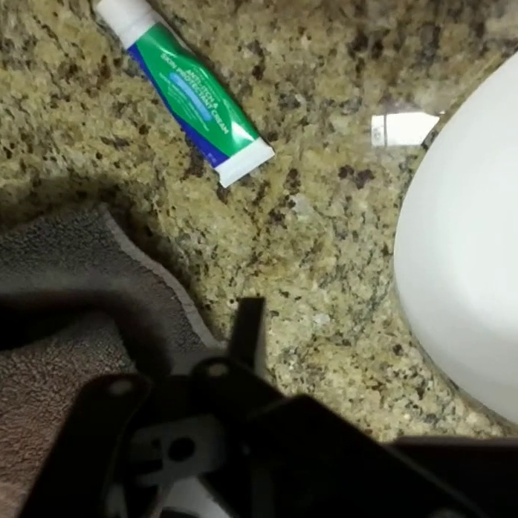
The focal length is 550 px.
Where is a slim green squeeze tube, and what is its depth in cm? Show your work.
Position in the image: (209, 115)
Endpoints: (160, 96), (202, 65)
Apparent size = sqrt((202 - 160)^2 + (96 - 65)^2) = 52 px
Real size: about 3.0 cm
Depth = focal length * real size / apparent size = 550 * 3.0 / 52 = 31.7 cm
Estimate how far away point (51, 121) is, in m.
0.338
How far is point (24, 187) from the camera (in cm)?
36.5
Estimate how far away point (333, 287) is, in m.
0.366
